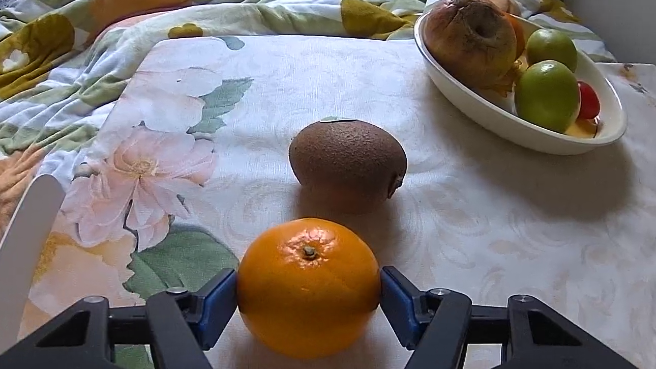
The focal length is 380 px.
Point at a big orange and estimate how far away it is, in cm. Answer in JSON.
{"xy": [307, 276], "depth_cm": 12.4}
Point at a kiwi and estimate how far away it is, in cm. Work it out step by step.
Position in the image: (352, 163)
Opposite edges: (298, 133), (395, 190)
Apparent span = sqrt((395 - 298)^2 + (190 - 133)^2) = 113 px
Actual span ≈ 5.8 cm
Depth = focal length * actual span / apparent span = 380 * 5.8 / 113 = 19.5 cm
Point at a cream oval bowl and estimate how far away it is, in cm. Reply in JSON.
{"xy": [490, 110], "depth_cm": 21.5}
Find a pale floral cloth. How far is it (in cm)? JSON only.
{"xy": [487, 219], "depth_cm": 20.1}
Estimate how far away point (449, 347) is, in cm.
7.3
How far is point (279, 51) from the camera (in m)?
0.308
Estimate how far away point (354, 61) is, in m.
0.298
